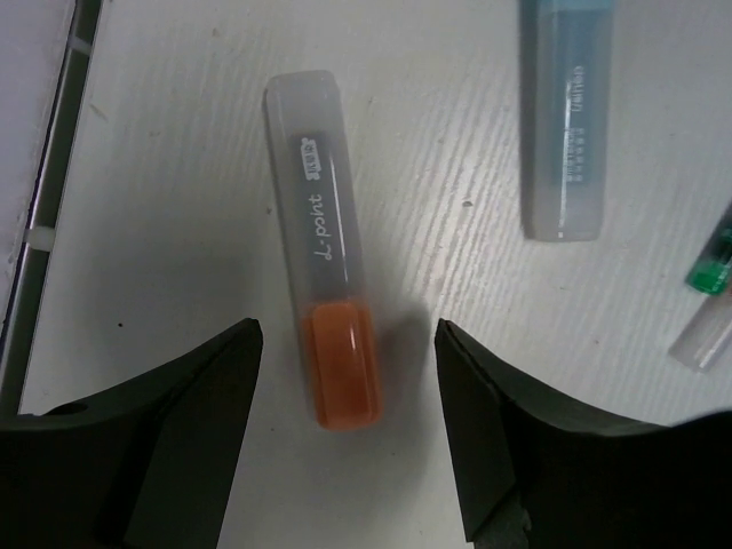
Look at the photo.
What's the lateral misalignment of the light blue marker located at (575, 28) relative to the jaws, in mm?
right by 72 mm

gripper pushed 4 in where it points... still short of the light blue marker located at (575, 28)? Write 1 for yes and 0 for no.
0

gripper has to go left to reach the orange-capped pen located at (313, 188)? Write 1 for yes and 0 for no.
1

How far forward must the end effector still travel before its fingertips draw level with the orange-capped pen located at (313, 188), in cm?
3.2 cm

